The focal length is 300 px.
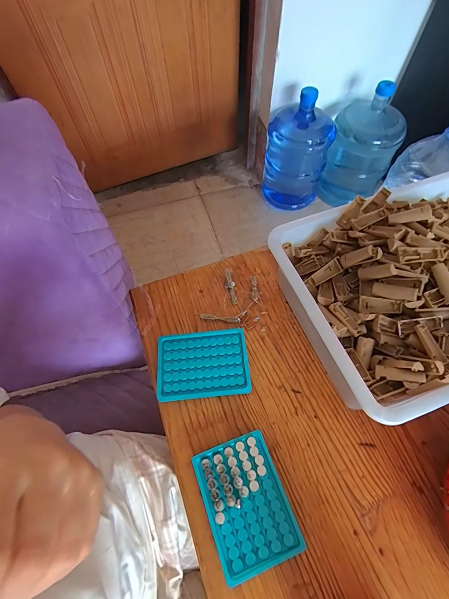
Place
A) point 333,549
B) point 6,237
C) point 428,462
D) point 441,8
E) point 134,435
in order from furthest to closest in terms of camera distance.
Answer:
point 441,8
point 134,435
point 428,462
point 333,549
point 6,237

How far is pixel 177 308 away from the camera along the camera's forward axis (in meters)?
0.498

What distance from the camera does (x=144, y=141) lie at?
127.1 centimetres

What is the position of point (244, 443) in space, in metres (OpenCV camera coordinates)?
(0.026, 0.186, 0.382)

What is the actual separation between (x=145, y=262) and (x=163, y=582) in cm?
101.7

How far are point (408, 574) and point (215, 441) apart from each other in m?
0.254

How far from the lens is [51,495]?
13.8cm

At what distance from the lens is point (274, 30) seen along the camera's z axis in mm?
857

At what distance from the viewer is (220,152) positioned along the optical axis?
55.80 inches

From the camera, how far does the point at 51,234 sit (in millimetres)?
321

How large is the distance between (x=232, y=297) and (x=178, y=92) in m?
1.001

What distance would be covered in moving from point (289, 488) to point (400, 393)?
181 millimetres

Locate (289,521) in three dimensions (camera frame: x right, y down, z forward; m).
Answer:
(0.076, 0.259, 0.345)

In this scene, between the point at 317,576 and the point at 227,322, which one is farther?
the point at 227,322

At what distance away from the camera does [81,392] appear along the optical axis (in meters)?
0.536

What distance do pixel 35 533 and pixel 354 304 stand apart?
0.391m

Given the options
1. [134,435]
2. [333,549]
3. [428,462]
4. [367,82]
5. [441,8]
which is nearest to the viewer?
[333,549]

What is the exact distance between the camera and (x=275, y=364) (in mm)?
452

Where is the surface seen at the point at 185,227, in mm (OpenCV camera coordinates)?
(-170, -314, 1285)

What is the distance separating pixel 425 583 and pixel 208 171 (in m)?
1.437

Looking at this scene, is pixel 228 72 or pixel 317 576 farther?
pixel 228 72

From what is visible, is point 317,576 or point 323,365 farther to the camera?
point 323,365

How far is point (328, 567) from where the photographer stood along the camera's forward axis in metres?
0.336
